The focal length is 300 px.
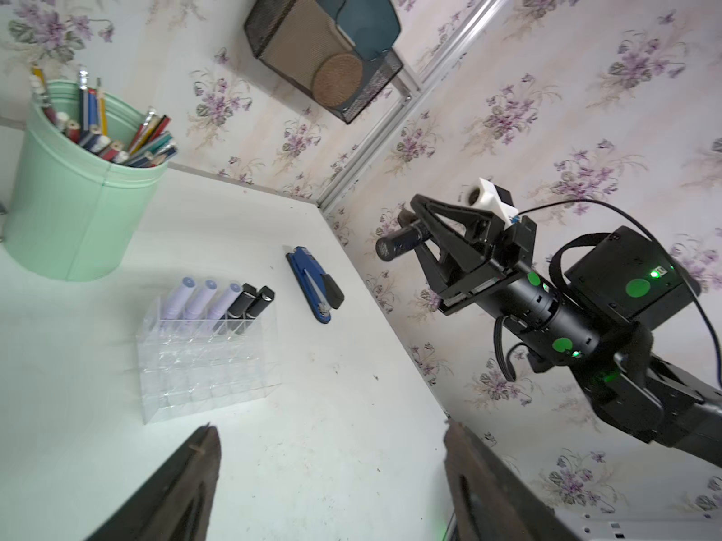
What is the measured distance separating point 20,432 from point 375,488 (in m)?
0.404

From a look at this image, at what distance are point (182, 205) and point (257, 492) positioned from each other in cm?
41.5

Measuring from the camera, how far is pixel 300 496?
353mm

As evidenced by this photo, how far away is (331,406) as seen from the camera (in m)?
0.469

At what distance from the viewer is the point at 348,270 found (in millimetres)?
781

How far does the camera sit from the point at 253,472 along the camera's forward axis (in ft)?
1.079

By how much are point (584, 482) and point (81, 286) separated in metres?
0.935

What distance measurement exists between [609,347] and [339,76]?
0.529 metres

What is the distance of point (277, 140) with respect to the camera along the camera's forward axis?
27.16 inches

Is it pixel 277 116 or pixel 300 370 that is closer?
pixel 300 370

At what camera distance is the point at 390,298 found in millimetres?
880

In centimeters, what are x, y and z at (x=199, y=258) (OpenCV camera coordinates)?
(-25.2, -1.8, 44.8)

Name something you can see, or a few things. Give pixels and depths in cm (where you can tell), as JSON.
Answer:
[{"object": "clear organizer", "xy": [207, 374]}, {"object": "black lipstick", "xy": [400, 241], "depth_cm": 28.1}, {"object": "blue stapler", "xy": [314, 291], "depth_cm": 58.8}]

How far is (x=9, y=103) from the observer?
35.9 cm

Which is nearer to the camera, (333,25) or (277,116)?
(333,25)

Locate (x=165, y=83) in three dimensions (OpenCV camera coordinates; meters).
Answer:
(-0.320, -0.286, 0.464)

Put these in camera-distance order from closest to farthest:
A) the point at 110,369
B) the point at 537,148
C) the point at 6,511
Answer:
the point at 6,511 < the point at 110,369 < the point at 537,148

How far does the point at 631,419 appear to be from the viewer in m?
0.281
